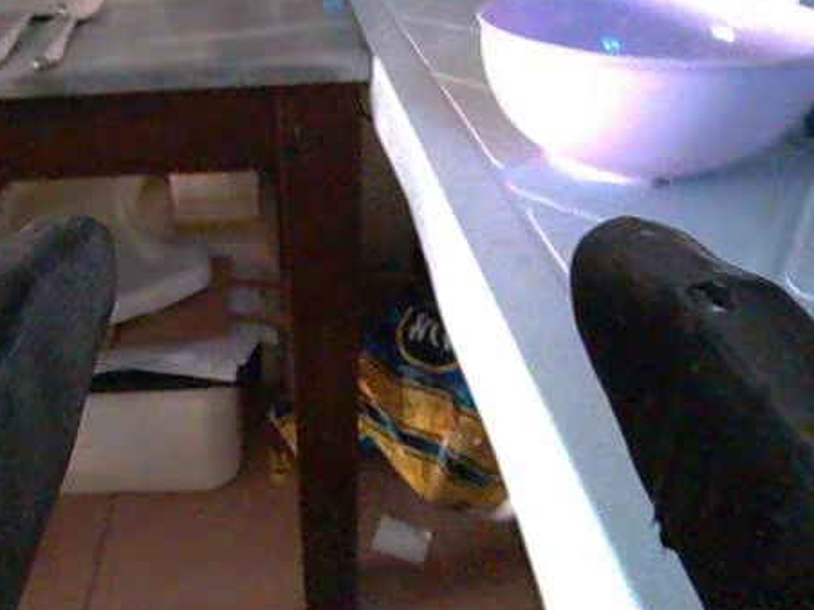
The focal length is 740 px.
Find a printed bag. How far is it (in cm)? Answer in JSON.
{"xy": [414, 406], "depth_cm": 90.3}
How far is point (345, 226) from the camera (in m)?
0.575
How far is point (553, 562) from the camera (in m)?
0.177
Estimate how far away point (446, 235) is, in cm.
29.6
